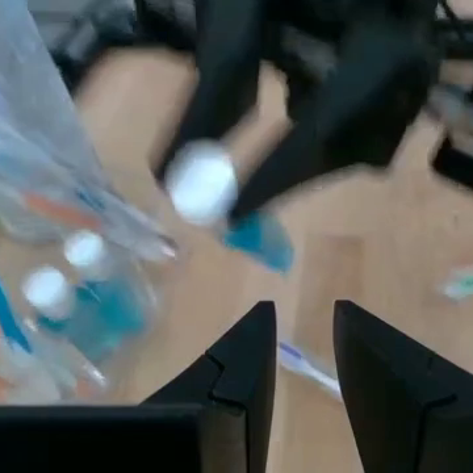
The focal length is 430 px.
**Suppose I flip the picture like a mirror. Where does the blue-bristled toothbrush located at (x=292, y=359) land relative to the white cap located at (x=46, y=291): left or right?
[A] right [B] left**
[B] left

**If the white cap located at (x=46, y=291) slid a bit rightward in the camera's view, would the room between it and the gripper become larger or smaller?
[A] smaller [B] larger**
[A] smaller

